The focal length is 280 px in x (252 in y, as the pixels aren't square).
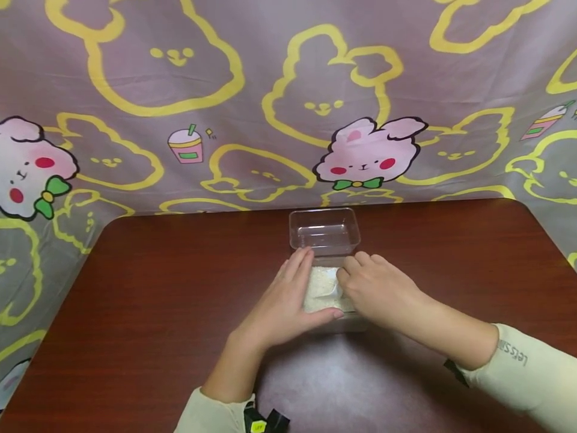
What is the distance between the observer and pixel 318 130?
434mm

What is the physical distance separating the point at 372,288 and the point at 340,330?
196 millimetres

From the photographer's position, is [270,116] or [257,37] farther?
[270,116]

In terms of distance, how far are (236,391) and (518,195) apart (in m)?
0.713

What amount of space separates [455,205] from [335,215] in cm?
32.2

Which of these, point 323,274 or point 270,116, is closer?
point 270,116

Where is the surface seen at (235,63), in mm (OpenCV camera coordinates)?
(-65, -210, 352)

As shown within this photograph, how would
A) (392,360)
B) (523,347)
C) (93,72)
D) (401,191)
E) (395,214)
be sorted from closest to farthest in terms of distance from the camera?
(523,347) < (93,72) < (392,360) < (401,191) < (395,214)

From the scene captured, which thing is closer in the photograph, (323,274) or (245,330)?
(245,330)

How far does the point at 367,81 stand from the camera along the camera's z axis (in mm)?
389

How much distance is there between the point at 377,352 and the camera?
465 millimetres

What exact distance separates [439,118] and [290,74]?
9.77 inches

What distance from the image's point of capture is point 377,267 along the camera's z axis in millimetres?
368

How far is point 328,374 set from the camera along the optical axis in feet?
1.477

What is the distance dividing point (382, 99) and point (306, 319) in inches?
14.43

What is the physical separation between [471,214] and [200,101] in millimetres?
659

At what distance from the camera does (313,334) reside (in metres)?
0.494

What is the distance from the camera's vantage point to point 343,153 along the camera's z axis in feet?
1.585

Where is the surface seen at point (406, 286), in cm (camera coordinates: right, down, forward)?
(14.0, 9.3, 33.3)

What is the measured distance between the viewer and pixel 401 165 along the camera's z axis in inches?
20.67

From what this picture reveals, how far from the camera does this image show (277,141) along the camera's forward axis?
46.9cm

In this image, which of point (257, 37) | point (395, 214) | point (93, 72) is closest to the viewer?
point (257, 37)

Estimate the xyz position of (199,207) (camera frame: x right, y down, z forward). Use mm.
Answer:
(-215, -23, 689)
